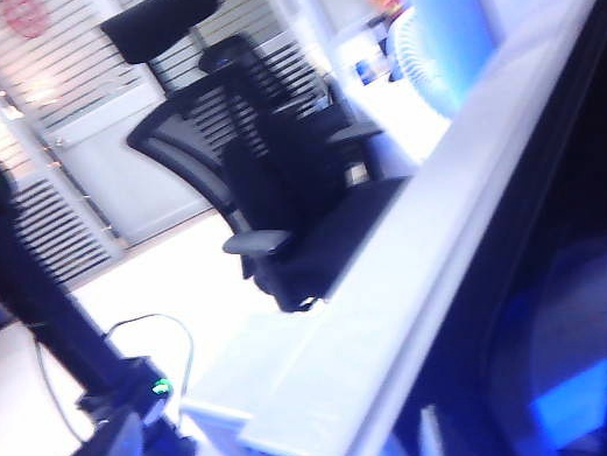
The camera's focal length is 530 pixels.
[request] I want to know how far point <423, 294> is from point <269, 125>. (in m) Digits only.
[reply] 1.49
[request] Please report the distance between the lens and point <423, 294>. (in m) Digits only.
[reply] 0.12
[request] Please compute the straight-line distance between point <388, 226> and point <25, 105>. (in m) Digits only.
[reply] 3.48
